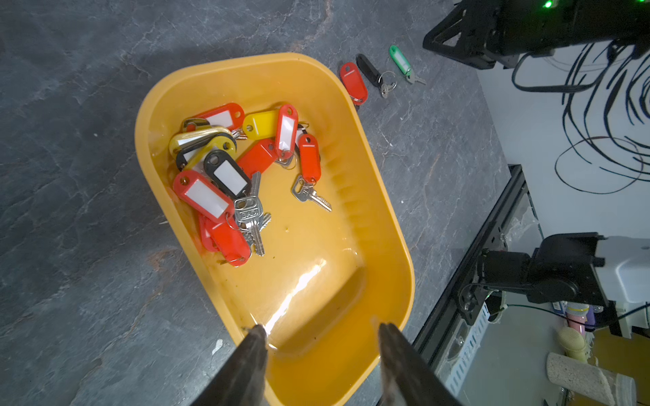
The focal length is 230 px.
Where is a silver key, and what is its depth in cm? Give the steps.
Pixel: (305, 193)
Edge pixels: (294, 183), (330, 211)
Size in the image = sqrt((330 - 294)^2 + (211 - 183)^2) = 46 px
Actual size: about 5.0 cm
Distance = focal length * actual size / size in the image = 230 * 5.0 / 46 = 25.0 cm
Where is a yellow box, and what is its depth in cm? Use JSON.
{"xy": [330, 284], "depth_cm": 24.9}
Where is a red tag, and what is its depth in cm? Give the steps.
Pixel: (350, 76)
Edge pixels: (344, 64), (363, 102)
Size in the image = sqrt((363 - 344)^2 + (102 - 64)^2) = 42 px
Actual size: about 5.0 cm
Distance = focal length * actual size / size in the image = 230 * 5.0 / 42 = 27.4 cm
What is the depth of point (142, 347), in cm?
16.5
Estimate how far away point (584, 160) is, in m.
0.47
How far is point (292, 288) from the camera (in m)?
0.23
